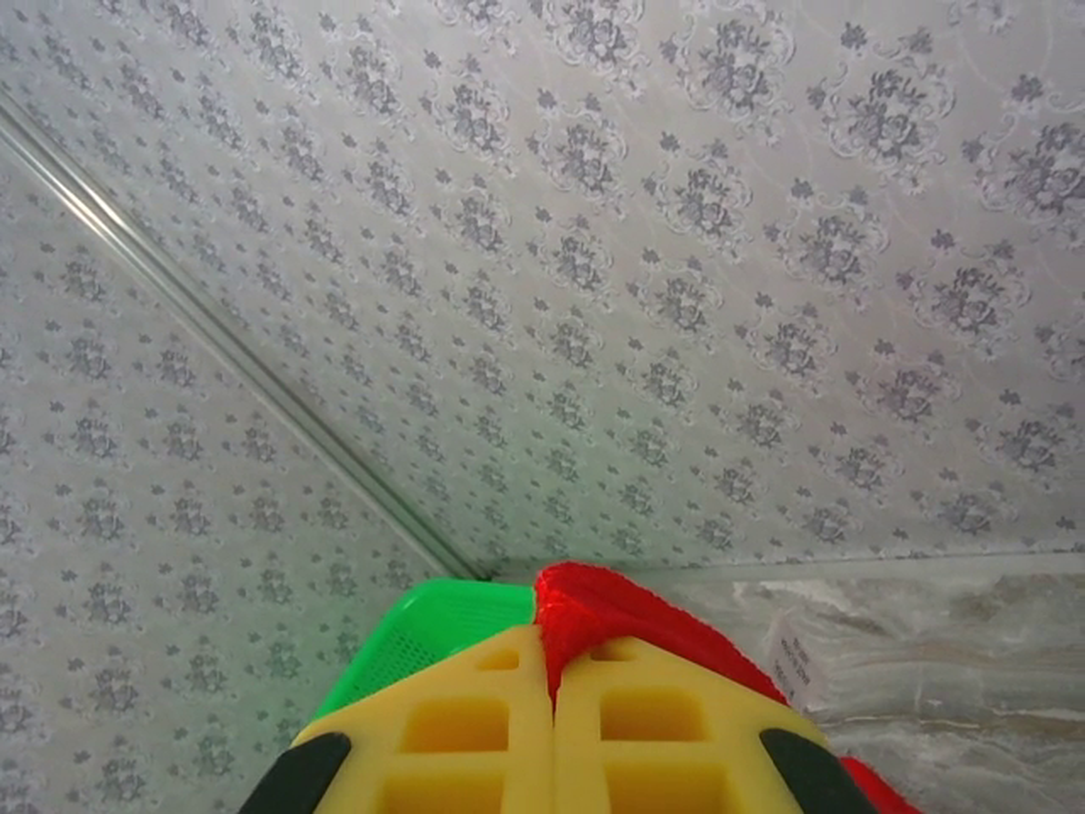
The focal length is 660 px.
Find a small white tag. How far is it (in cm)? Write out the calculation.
Location: (792, 669)
Endpoints: (770, 633), (814, 705)
Size in the image = √((814 - 770)² + (705 - 633)²) = 84 px
True size ≈ 7.4 cm
Depth = focal length × true size / size in the image = 660 × 7.4 / 84 = 58.1 cm
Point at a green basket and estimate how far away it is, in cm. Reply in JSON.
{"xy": [443, 618], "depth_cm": 83.8}
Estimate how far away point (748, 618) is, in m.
0.62
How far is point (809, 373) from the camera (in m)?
0.49
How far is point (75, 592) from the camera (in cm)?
65.9
